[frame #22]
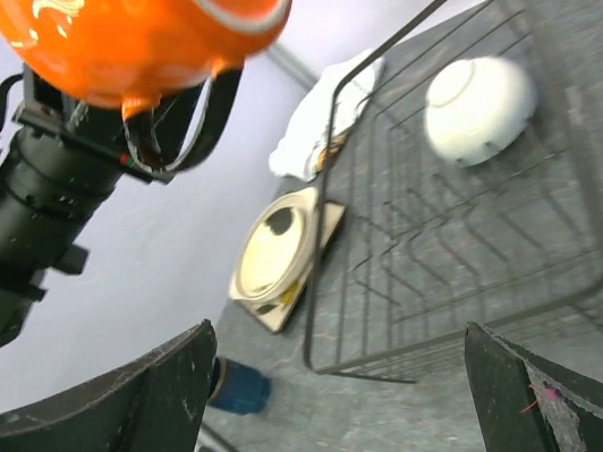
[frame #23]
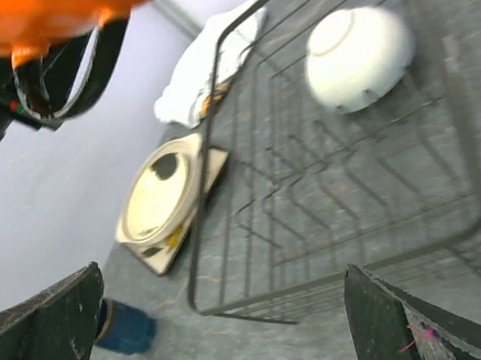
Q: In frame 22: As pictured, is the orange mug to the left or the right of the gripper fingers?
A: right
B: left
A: B: left
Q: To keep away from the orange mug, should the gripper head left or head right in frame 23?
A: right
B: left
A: A: right
